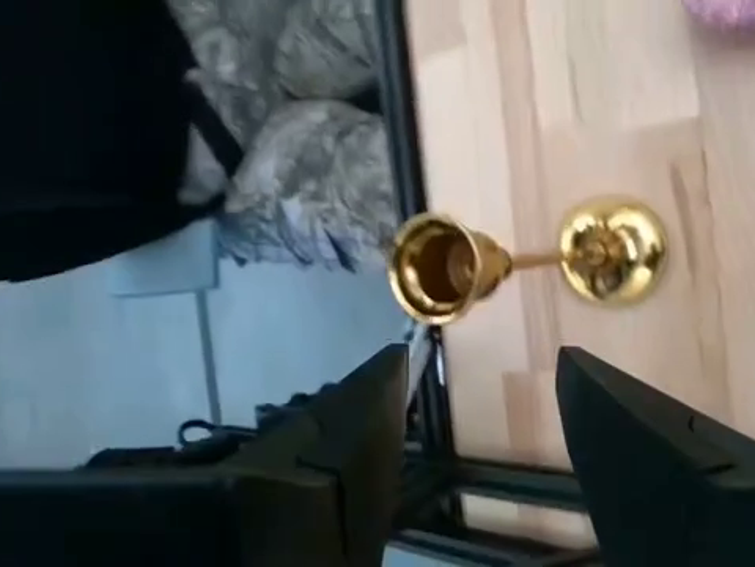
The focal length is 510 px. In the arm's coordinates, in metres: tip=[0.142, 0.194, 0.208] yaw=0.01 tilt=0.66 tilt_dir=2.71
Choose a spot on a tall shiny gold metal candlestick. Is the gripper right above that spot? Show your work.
Tall shiny gold metal candlestick: at (601, 254)
Where the gripper would land: (681, 286)
Gap right in the image ~ -0.045 m
Gap up in the image ~ 0.017 m
Image right, in the arm's axes = (cos(yaw), sin(yaw)) = (cos(0.01), sin(0.01)) = (1.000, 0.010)
Image up, in the arm's axes = (-sin(yaw), cos(yaw)) = (-0.010, 1.000)
Move = gap right * image right + gap up * image up = -0.045 * (1.000, 0.010) + 0.017 * (-0.010, 1.000) = (-0.045, 0.017) m
New position = tip + move = (0.142, 0.194) + (-0.045, 0.017) = (0.097, 0.211) m
Length of the move = sqrt((-0.045)**2 + 0.017**2) = 0.048 m
Lined up (within 0.02 m)? 0.048 >= 0.02, so no
